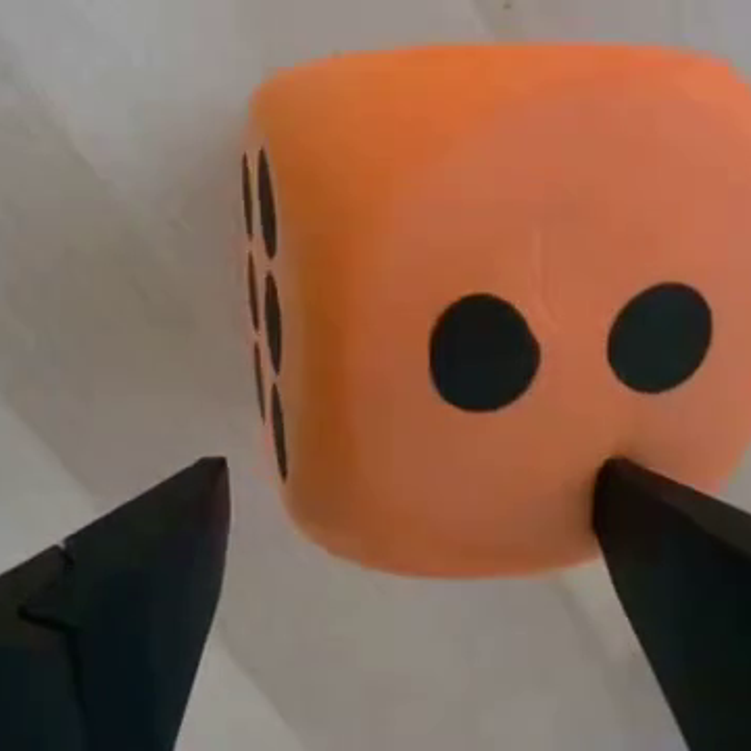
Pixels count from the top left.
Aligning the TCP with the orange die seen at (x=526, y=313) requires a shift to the right.
